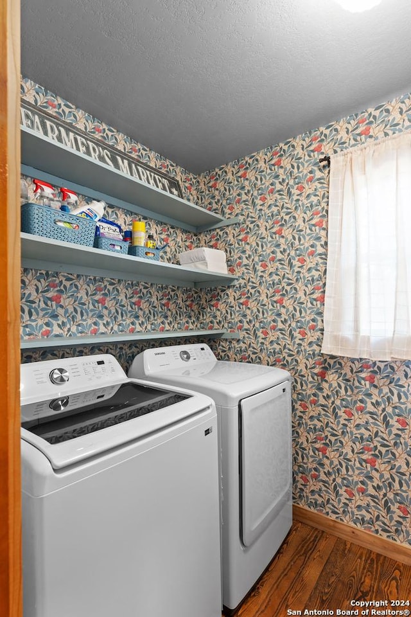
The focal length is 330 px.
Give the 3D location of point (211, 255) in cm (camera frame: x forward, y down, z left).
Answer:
(234, -38, -4)

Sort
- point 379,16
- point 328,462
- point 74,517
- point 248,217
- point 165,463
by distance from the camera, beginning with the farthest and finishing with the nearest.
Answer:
1. point 248,217
2. point 328,462
3. point 379,16
4. point 165,463
5. point 74,517

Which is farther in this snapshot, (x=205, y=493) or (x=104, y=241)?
(x=104, y=241)

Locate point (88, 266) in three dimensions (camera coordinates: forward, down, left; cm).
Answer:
(190, -25, 68)

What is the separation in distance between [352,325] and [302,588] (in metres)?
1.38

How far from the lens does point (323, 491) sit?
81.4 inches

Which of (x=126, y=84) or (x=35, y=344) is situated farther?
(x=126, y=84)

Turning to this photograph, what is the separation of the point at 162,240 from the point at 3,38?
1.86 m

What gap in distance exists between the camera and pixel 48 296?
1.76m

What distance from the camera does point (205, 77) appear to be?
5.46 ft

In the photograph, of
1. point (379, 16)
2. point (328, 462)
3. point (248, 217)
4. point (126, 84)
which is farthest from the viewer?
point (248, 217)

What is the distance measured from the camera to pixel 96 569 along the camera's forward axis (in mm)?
913

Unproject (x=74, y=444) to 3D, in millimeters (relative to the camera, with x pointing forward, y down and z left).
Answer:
(957, 399, 386)

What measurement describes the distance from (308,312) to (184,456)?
1319 mm

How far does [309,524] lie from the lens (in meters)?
2.10

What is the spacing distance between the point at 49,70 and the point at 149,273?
118 centimetres

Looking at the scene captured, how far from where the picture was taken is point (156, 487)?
1.09 meters

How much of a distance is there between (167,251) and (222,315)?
25.9 inches

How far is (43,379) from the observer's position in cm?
147

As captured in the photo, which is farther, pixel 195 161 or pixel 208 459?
pixel 195 161

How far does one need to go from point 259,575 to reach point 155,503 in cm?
102

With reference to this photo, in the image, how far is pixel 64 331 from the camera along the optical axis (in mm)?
1815

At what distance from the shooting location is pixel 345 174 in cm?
197
